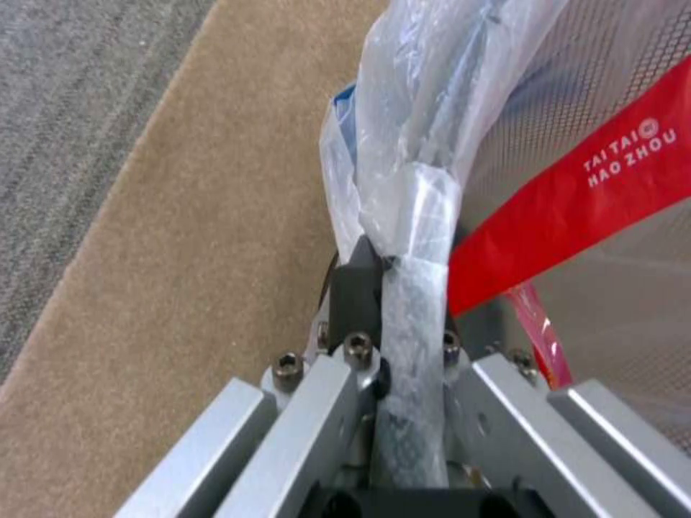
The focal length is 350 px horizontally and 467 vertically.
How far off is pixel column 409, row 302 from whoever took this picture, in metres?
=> 0.103 metres
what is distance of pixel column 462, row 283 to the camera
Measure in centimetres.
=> 22.9 centimetres
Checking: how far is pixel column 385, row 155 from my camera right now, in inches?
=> 4.9 inches
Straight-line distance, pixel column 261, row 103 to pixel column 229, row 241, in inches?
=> 5.4 inches
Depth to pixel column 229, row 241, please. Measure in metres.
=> 0.398 metres
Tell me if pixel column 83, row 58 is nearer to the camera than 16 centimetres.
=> no
